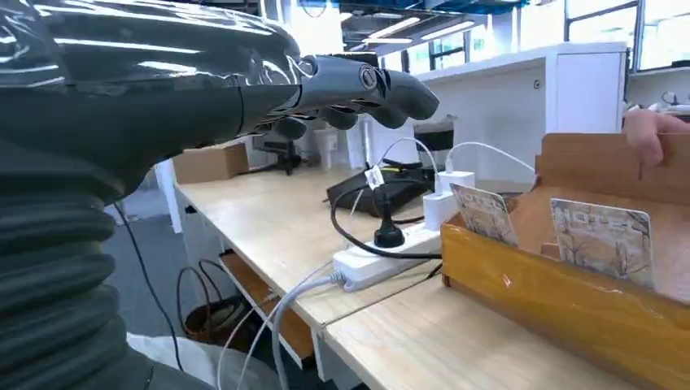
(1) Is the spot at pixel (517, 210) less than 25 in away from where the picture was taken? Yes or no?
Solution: yes
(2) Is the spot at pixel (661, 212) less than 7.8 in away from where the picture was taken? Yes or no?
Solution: no
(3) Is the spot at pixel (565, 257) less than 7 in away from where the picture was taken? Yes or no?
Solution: no
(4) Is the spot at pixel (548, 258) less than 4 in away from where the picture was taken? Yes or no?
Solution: no
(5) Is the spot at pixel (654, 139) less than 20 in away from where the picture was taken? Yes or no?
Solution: yes
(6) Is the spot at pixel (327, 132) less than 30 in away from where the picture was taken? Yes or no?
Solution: no
